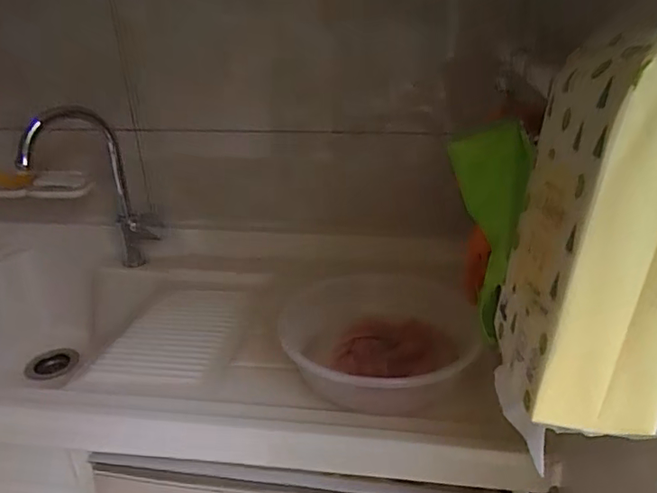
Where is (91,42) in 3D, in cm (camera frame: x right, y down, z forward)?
(-59.2, -50.9, 135.8)

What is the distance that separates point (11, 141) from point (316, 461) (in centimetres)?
88.5

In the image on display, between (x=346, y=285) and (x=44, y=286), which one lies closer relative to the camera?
(x=346, y=285)

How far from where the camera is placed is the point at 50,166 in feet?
3.71

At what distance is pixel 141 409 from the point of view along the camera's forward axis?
735mm

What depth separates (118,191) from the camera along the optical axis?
3.751 feet

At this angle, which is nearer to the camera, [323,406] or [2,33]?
[323,406]

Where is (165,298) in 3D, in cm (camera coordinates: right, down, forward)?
(-33.1, 10.6, 110.0)

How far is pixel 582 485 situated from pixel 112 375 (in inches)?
27.08

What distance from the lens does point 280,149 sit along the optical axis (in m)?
1.53

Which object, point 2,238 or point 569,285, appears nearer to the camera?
point 569,285

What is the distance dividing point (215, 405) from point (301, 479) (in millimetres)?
155

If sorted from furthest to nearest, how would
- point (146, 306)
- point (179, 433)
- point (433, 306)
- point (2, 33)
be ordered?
point (146, 306) → point (2, 33) → point (433, 306) → point (179, 433)

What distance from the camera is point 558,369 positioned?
0.36 meters

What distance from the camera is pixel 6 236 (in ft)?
3.86

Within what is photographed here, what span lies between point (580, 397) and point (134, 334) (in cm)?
80.7

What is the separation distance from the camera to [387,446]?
678 millimetres

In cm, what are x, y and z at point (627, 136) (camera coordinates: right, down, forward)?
(17.3, -6.4, 30.5)

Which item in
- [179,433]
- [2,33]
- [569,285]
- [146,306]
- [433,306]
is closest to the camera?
[569,285]

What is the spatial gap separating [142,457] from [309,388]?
0.25m

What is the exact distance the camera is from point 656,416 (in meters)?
0.35

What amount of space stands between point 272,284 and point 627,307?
31.27 inches

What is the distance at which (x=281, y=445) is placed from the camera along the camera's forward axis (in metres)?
0.70
